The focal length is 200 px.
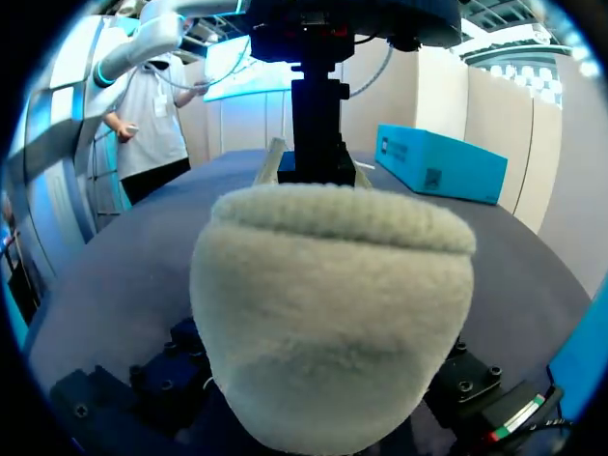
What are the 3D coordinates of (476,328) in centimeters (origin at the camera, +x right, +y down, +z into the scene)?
(14.5, 8.5, 10.9)

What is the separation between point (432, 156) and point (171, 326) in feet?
1.603

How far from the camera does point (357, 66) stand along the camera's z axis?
4.539ft

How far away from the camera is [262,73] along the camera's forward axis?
53.89 inches

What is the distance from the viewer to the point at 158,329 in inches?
4.63

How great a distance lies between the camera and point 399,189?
40.5cm

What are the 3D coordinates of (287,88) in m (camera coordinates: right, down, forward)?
(-0.160, -1.177, 1.425)

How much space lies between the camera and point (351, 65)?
55.23 inches

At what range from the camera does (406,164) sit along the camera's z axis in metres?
0.426

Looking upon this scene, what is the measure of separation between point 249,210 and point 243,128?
2064 mm

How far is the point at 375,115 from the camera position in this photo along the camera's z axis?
154.2 centimetres

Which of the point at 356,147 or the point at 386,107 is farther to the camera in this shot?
the point at 356,147

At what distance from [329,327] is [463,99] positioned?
7.985 feet

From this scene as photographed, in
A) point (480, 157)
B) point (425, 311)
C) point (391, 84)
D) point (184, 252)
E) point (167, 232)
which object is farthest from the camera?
point (391, 84)

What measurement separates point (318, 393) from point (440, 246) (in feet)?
0.149

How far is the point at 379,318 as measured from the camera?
3.7 cm

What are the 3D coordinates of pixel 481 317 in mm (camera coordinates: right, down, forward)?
(159, 80, 118)

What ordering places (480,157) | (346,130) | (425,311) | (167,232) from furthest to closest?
(346,130) → (480,157) → (167,232) → (425,311)

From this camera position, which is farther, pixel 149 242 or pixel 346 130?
pixel 346 130

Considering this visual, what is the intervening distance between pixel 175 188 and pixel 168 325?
407mm

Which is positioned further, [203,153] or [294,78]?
[203,153]

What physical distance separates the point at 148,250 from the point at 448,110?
7.285 ft

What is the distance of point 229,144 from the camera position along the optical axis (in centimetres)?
183.8
